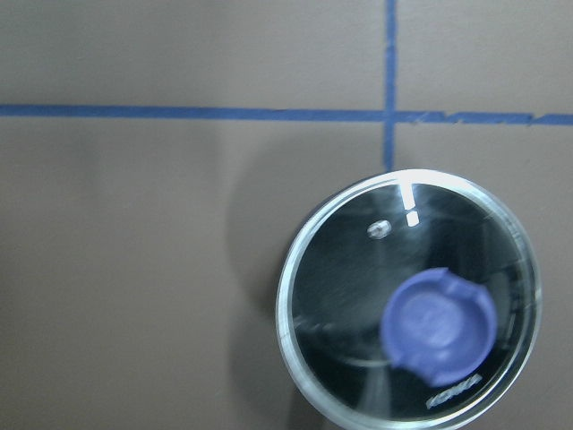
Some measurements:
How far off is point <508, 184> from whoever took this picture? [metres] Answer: I'd estimate 0.368 m.
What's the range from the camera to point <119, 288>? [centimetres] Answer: Somewhere near 35.7 cm.
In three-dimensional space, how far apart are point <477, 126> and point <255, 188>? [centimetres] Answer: Close to 20.1 cm.
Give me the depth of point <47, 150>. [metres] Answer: Estimated at 0.348 m.
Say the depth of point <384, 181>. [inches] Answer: The camera is 12.3 in from point <384, 181>.
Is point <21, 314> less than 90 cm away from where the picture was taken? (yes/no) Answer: Yes.
